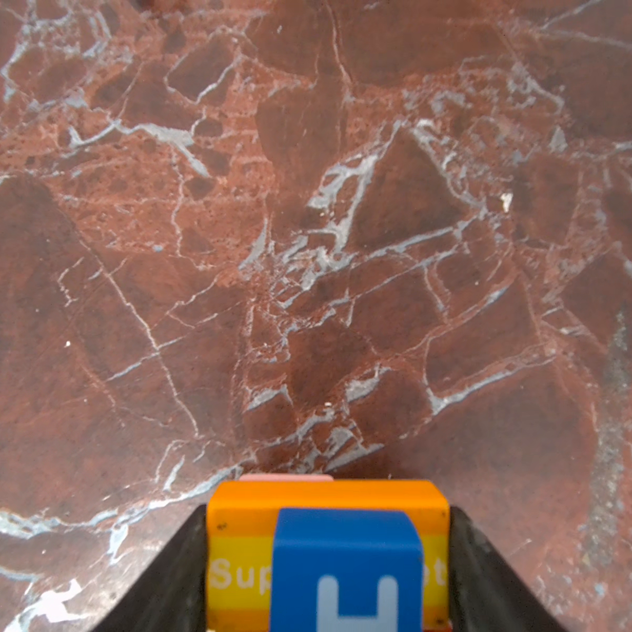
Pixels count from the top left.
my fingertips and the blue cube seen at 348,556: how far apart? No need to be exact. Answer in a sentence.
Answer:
From the fingertips, the distance to the blue cube seen at 348,556 comes to 1 inch.
